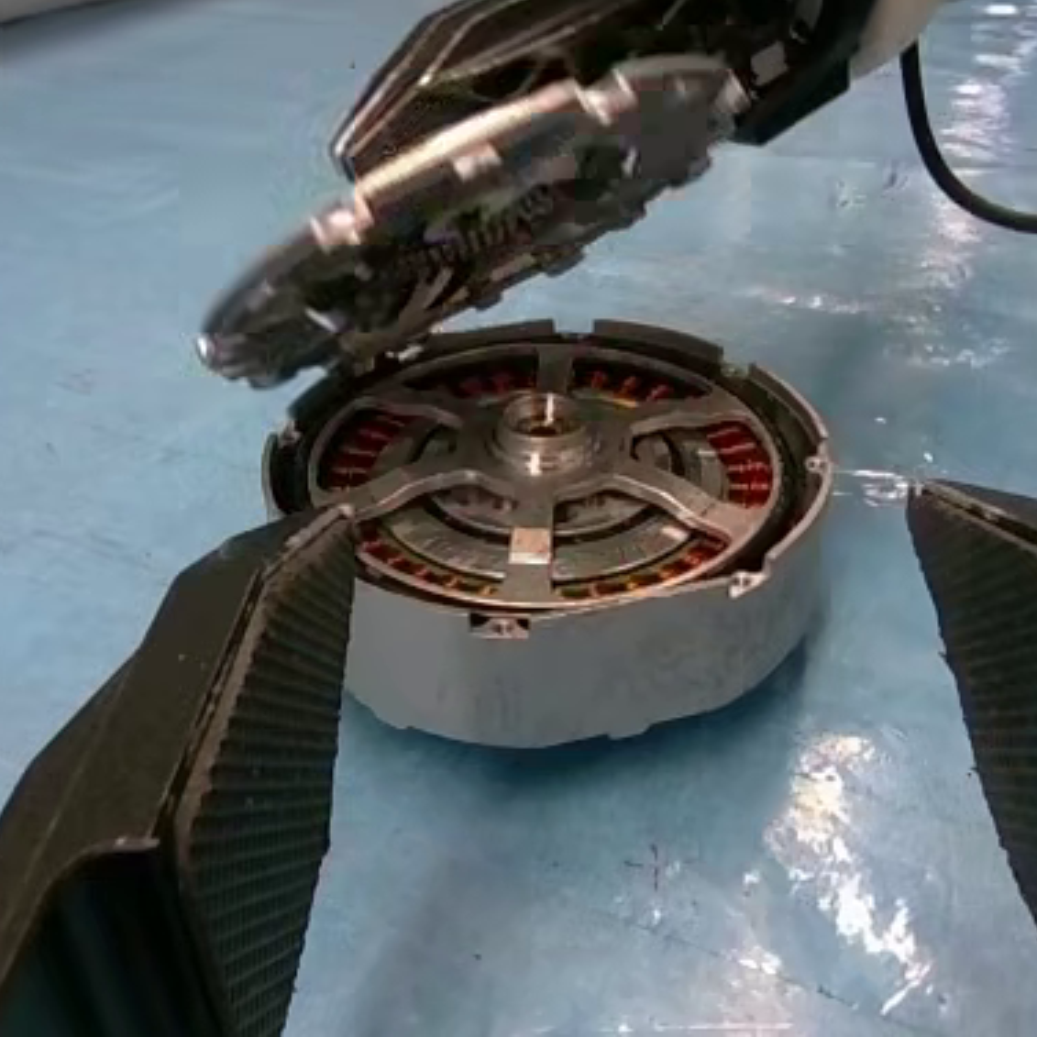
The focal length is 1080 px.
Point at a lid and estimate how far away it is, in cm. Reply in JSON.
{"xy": [504, 196], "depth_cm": 14.4}
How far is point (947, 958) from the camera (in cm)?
13.3
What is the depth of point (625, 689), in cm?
14.9
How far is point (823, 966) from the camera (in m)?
0.133
